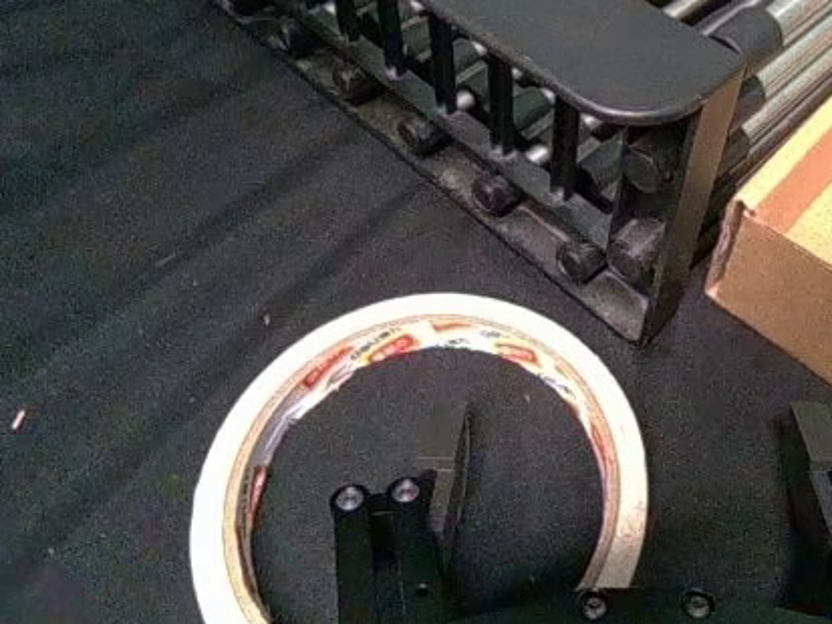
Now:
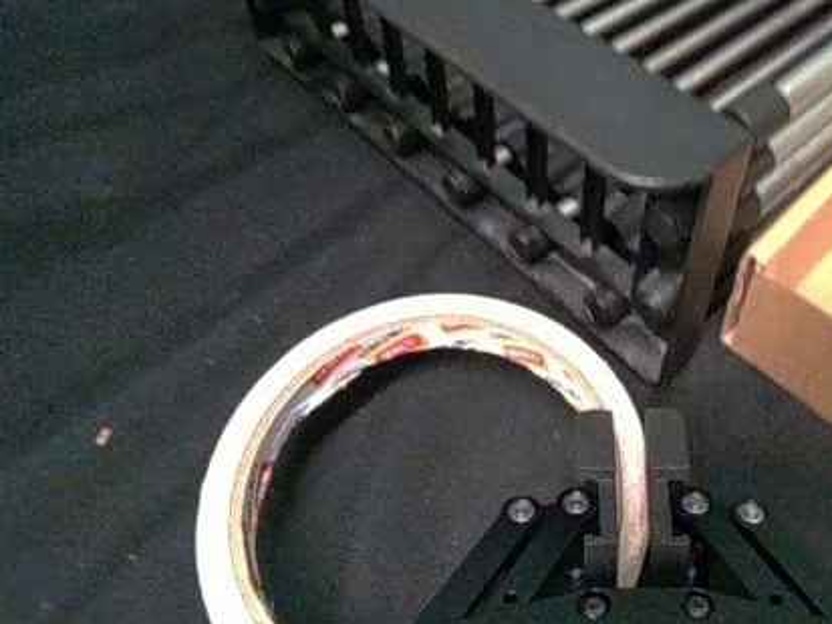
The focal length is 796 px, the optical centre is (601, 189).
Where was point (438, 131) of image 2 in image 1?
[393, 75]
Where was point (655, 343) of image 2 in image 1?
[635, 298]
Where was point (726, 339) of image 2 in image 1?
[711, 292]
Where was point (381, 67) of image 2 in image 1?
[329, 8]
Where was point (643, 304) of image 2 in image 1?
[621, 257]
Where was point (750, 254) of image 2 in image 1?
[738, 199]
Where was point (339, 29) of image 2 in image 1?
out of view
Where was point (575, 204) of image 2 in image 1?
[544, 150]
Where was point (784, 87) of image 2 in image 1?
[775, 12]
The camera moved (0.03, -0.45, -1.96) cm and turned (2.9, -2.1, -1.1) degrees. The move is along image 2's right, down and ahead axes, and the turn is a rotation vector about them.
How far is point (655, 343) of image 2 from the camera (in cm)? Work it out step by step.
In image 1: (635, 298)
Lens distortion: small
Corrected for the turn = (635, 298) rotated by (-2.9, 2.1, 1.1) degrees = (662, 341)
Shift in x = 662 - 655 = 7 px, too small to triangulate
Estimated depth: about 22.1 cm
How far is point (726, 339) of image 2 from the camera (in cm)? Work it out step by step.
In image 1: (711, 292)
Lens distortion: small
Corrected for the turn = (711, 292) rotated by (-2.9, 2.1, 1.1) degrees = (739, 336)
Shift in x = 739 - 726 = 13 px
Pixels from centre = 739 - 601 = 138 px
Depth = (focal length * move right - pixels from centre * move ahead) / shift = (796 * 0.03 - 138 * (-1.96)) / 13 = (23.88 - (-270.48)) / 13 = 294.36 / 13 = 22.6 cm
